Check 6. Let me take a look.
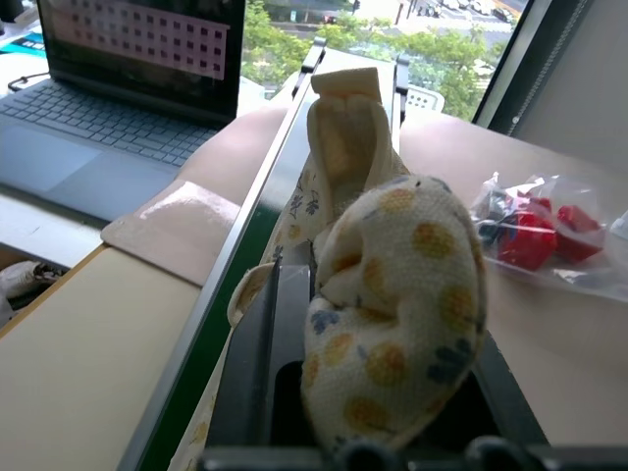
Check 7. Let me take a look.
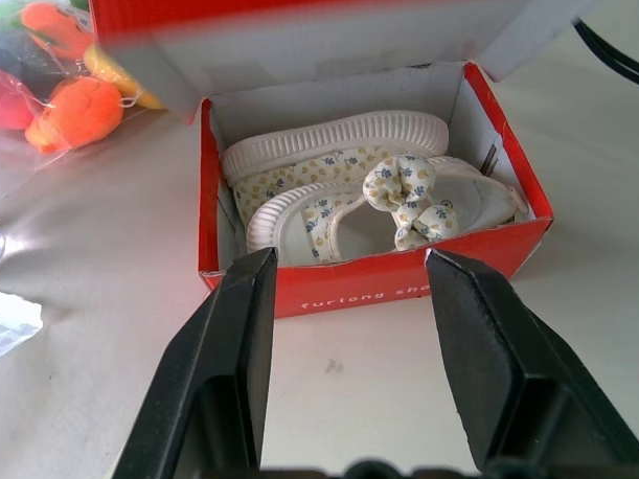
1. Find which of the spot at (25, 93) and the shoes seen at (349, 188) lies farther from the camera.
The spot at (25, 93)
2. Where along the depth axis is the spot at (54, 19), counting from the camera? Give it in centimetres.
Around 34.5 centimeters
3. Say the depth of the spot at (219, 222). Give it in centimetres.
Around 24.9 centimeters
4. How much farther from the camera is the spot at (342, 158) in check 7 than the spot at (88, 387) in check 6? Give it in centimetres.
6.6 centimeters
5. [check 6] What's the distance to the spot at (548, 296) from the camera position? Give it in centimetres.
Around 30.5 centimeters
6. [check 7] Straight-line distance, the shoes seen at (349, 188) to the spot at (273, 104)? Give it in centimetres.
Around 8.7 centimeters
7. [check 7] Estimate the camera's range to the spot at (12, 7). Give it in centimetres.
Around 35.0 centimeters
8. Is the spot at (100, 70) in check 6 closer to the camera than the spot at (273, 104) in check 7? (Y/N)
N
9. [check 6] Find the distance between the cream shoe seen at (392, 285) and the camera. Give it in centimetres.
Around 6.0 centimeters
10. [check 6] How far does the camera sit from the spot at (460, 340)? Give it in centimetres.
Around 5.9 centimeters
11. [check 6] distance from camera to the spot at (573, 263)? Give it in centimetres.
Around 31.7 centimeters
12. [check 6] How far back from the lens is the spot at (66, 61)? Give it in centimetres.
Around 55.4 centimeters
